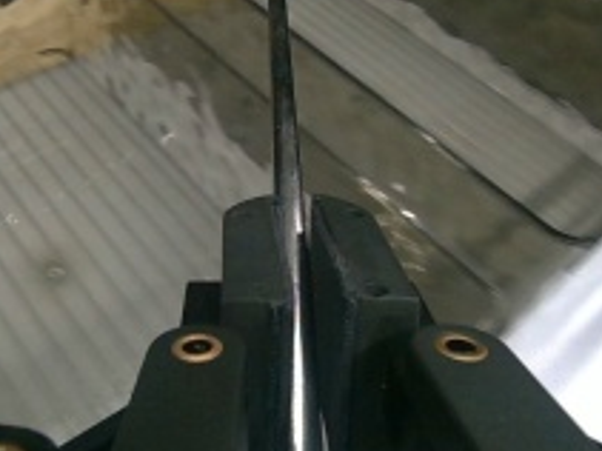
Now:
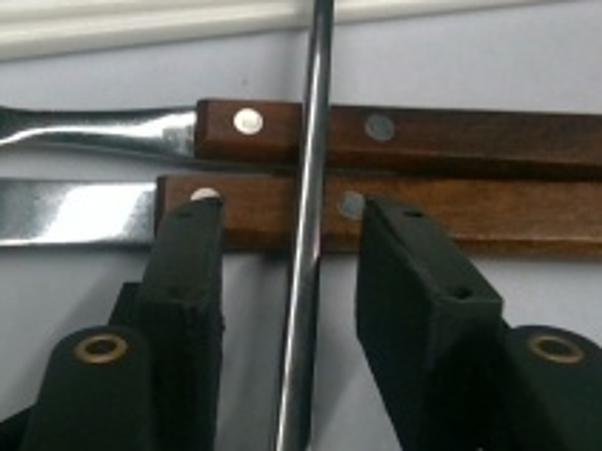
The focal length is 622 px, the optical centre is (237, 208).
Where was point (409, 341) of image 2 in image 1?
on the gripper
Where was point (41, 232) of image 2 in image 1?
out of view
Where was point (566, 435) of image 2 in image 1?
on the gripper
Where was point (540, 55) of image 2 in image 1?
out of view
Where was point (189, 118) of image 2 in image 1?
out of view
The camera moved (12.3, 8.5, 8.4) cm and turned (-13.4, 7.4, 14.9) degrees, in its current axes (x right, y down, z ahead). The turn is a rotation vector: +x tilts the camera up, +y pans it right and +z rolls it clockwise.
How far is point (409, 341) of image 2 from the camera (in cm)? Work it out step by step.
In image 1: it moves with the camera, so can't triangulate
Depth by eye ≈ 7.7 cm
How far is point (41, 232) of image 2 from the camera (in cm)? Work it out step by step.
In image 1: out of view, so can't triangulate
Depth by eye ≈ 11.7 cm
